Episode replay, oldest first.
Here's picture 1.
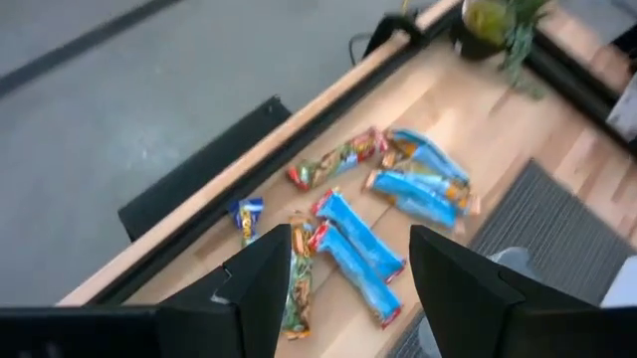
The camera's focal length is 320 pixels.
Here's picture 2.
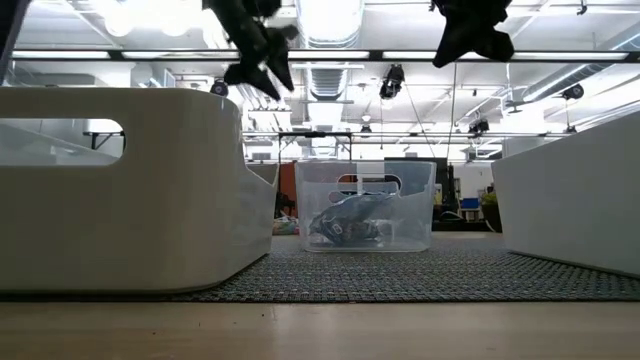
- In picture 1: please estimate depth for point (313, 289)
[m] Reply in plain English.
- 0.361 metres or so.
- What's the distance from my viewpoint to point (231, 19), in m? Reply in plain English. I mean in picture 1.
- Somewhere near 1.475 metres.
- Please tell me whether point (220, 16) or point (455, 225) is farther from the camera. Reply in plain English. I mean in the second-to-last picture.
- Point (220, 16), I'd say.
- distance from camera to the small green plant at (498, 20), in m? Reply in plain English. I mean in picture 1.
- 0.446 metres from the camera.
